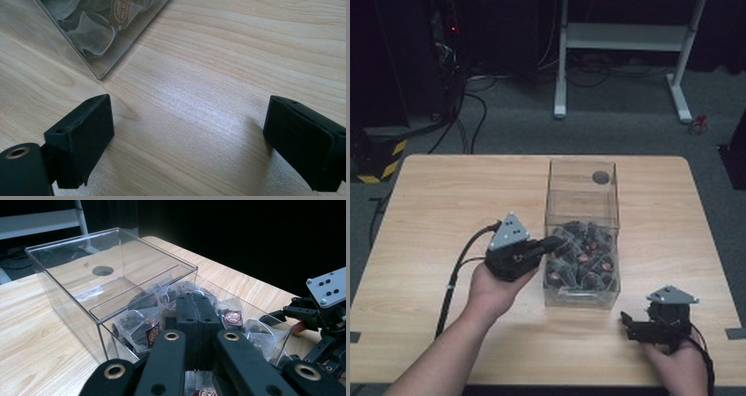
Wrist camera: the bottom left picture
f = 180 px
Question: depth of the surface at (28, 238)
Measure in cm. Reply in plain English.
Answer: Relative to the camera, the surface at (28, 238) sits at a depth of 162.3 cm.

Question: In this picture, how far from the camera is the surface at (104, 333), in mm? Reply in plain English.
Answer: Along the camera's viewing axis, the surface at (104, 333) is 165 mm out.

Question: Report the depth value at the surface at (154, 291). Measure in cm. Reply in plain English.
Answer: The range from the camera to the surface at (154, 291) is 20.3 cm.

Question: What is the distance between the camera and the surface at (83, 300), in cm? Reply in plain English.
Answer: The camera sees the surface at (83, 300) at a depth of 32.9 cm.

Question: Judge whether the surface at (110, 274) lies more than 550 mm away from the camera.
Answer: No

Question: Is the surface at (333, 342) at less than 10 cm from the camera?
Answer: No

